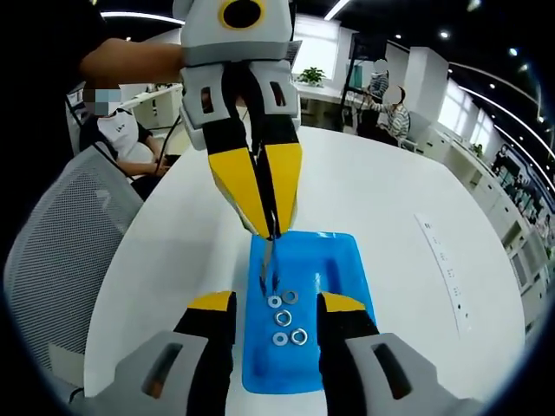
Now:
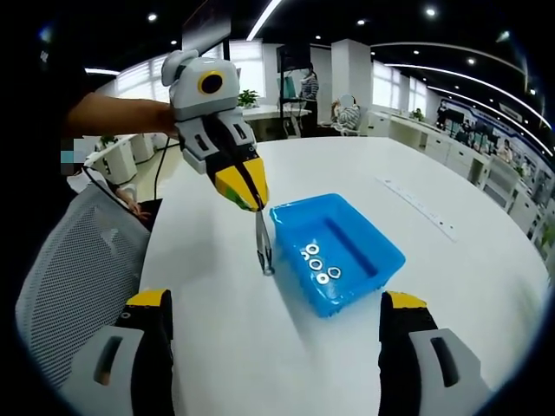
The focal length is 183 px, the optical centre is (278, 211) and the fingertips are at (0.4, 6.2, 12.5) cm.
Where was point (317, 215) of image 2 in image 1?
[319, 254]
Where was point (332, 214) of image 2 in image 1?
[337, 257]
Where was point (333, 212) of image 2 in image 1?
[339, 256]
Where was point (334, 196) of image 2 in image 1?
[347, 237]
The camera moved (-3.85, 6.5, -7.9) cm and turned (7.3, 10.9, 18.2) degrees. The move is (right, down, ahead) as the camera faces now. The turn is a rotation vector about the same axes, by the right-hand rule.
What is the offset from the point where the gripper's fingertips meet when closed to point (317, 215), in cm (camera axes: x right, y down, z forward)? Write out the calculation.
Same point in image 1: (319, 254)
Lens distortion: small
With the camera's turn undone = (319, 254) rotated by (-7.3, -10.9, -18.2) degrees = (300, 268)
Shift in y = 268 − 215 = 53 px
Pixels from centre = 268 − 211 = 57 px
Depth = (focal length × move down − pixels from centre × move ahead) / shift = (183 × 6.5 − 57 × (-7.9)) / 53 = (1189.5 − (-450.3)) / 53 = 1639.8 / 53 = 30.9 cm
Right of the camera = (x − centre x) × depth / focal length = (317 − 278) × 30.9 / 183 = 6.6 cm
Down from the camera = (y − centre y) × depth / focal length = (215 − 211) × 30.9 / 183 = 0.7 cm
Offset = (right, down, depth) − fingertips = (6.6, 0.7, 30.9) − (0.4, 6.2, 12.5) = (6.2, -5.5, 18.4) cm
Would closing now pinch that exact spot? no
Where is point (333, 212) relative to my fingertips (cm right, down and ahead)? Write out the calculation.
Same point in image 1: (339, 256)
Lens distortion: small
With the camera's turn undone = (339, 256) rotated by (-7.3, -10.9, -18.2) degrees = (318, 262)
Shift in y = 262 − 212 = 50 px
Pixels from centre = 262 − 211 = 51 px
Depth = (focal length × move down − pixels from centre × move ahead) / shift = (183 × 6.5 − 51 × (-7.9)) / 50 = (1189.5 − (-402.9)) / 50 = 1592.4 / 50 = 31.8 cm
Right of the camera ≈ 9.8 cm
Down from the camera ≈ 0.2 cm
Offset = (right, down, depth) − fingertips = (9.8, 0.2, 31.8) − (0.4, 6.2, 12.5) = (9.4, -6.0, 19.3) cm
Would closing now pinch that exact spot? no
